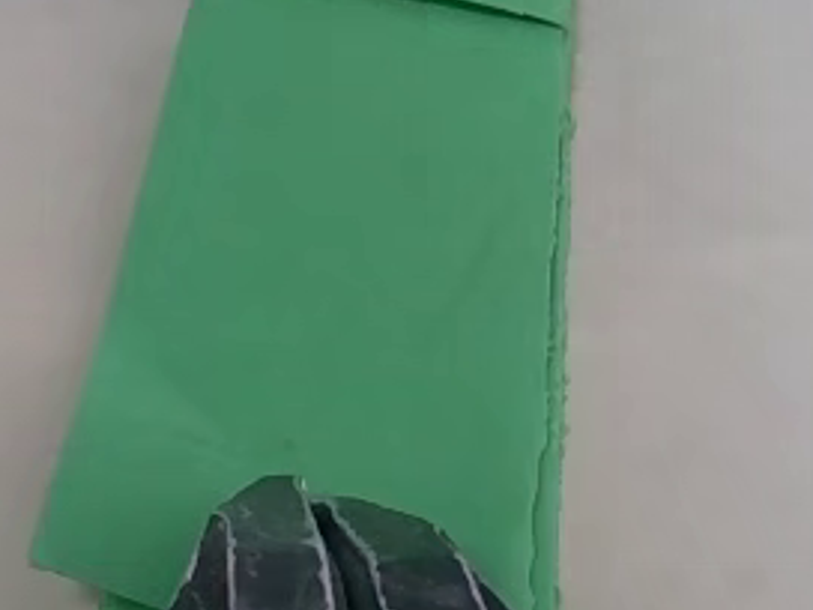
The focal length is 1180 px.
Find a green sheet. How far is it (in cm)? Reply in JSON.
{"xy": [339, 279], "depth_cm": 11.5}
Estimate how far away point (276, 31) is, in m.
0.131
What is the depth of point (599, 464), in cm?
10.6
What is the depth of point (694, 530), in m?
0.103
